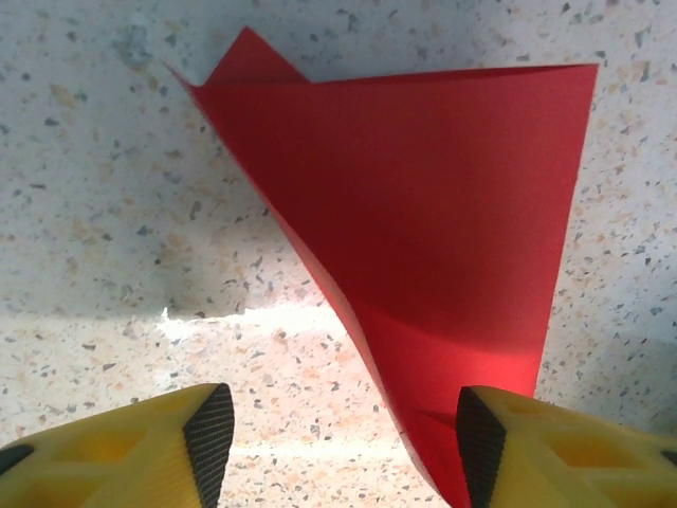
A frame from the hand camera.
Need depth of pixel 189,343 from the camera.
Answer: 0.115 meters
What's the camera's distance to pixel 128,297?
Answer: 0.107 meters
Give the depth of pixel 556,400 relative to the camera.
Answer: 0.146 meters
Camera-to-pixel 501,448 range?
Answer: 0.068 meters
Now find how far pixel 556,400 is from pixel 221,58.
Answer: 0.152 meters
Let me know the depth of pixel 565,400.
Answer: 0.147 meters
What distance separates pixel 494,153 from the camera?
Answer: 0.105 meters
